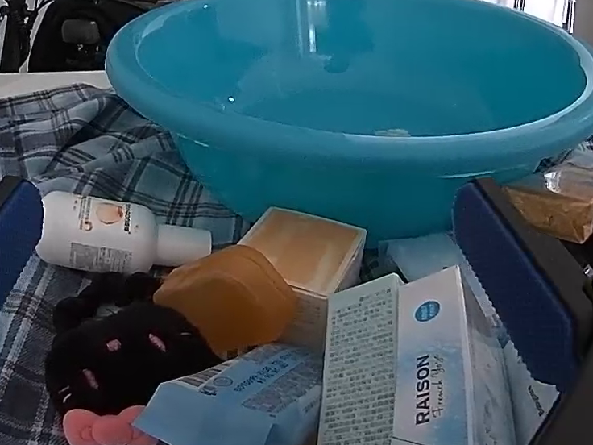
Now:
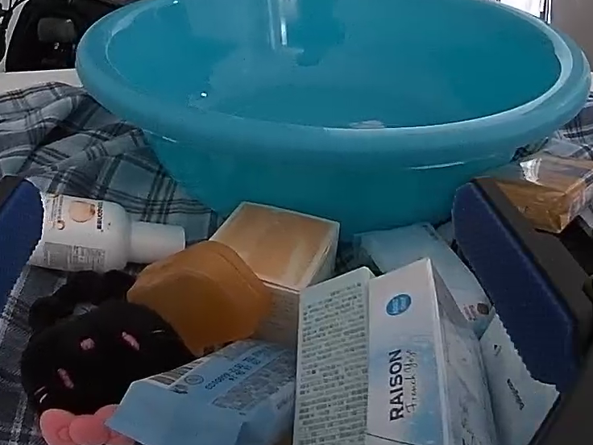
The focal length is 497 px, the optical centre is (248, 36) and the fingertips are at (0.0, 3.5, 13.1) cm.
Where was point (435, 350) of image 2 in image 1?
[462, 356]
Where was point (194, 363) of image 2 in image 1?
[222, 365]
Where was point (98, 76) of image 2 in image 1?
[128, 77]
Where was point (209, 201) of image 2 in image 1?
[235, 205]
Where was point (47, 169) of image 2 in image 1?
[73, 170]
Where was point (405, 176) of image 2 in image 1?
[431, 184]
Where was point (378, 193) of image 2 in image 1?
[404, 201]
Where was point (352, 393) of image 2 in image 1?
[379, 397]
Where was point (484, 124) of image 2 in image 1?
[509, 135]
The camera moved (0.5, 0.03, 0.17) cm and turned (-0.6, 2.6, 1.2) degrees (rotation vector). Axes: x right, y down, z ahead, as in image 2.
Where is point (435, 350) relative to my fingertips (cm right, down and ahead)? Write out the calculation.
In image 1: (462, 356)
Lens distortion: too large to triangulate
Depth ≈ 10.7 cm
Right of the camera ≈ 5.0 cm
Down from the camera ≈ 8.5 cm
From the fingertips = (right, down, depth) − fingertips = (5.0, 8.5, 10.7) − (0.0, 3.5, 13.1) = (5.0, 5.0, -2.4) cm
Would closing now pinch that exact spot? no
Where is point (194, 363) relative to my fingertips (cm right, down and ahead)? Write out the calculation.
In image 1: (222, 365)
Lens distortion: too large to triangulate
Depth ≈ 13.6 cm
Right of the camera ≈ -1.8 cm
Down from the camera ≈ 10.7 cm
From the fingertips = (right, down, depth) − fingertips = (-1.8, 10.7, 13.6) − (0.0, 3.5, 13.1) = (-1.8, 7.2, 0.5) cm
Would closing now pinch that exact spot? no
